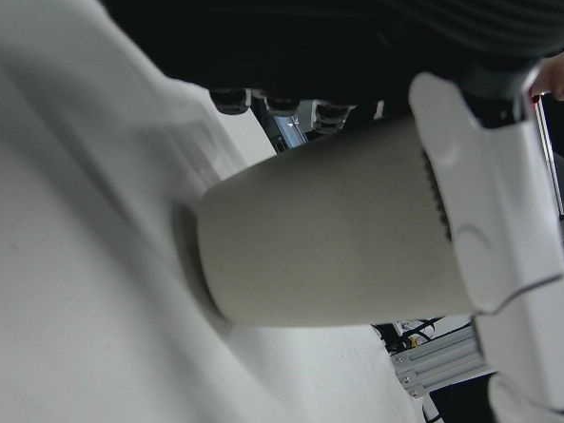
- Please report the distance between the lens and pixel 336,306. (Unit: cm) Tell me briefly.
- It's roughly 12.0cm from the lens.
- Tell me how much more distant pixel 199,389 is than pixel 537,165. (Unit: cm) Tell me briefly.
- By about 5.3cm.
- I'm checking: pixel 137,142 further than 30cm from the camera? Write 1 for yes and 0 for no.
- 0
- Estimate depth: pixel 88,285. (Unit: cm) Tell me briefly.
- Maybe 10.2cm.
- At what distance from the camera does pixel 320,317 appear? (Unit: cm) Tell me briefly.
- I'd estimate 12.6cm.
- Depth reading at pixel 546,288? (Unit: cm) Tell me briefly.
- The camera is 7.5cm from pixel 546,288.
